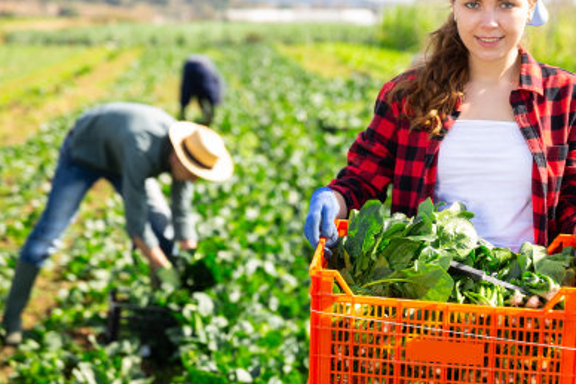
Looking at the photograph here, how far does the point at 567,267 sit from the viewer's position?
1.95 m

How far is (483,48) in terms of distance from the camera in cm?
204

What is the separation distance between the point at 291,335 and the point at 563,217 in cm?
254

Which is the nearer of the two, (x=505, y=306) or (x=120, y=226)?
(x=505, y=306)

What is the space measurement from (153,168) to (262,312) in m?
1.00

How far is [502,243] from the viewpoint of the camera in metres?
2.11

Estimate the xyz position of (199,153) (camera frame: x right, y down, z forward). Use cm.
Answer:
(-46, -20, 420)

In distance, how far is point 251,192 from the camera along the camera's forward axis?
23.6 feet

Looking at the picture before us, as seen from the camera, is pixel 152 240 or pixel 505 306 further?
pixel 152 240

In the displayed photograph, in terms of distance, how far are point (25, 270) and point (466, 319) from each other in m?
3.59

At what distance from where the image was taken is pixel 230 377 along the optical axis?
382 centimetres

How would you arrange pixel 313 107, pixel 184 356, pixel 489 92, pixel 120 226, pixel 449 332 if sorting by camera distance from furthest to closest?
pixel 313 107 → pixel 120 226 → pixel 184 356 → pixel 489 92 → pixel 449 332

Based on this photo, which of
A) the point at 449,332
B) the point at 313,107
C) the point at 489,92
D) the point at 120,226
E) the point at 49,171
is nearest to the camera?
the point at 449,332

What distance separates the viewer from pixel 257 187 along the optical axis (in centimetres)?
724

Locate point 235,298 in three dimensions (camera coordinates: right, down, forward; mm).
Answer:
(-296, 603, 4597)

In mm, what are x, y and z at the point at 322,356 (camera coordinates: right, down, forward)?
(82, 382, 1882)

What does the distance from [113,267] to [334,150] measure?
11.4 feet

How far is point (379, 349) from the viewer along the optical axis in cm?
196

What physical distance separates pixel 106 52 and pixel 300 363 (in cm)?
3352

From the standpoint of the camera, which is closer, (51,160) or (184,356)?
(184,356)

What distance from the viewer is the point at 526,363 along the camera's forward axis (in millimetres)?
1805

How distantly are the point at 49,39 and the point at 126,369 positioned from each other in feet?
162

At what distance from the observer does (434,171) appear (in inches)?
83.8
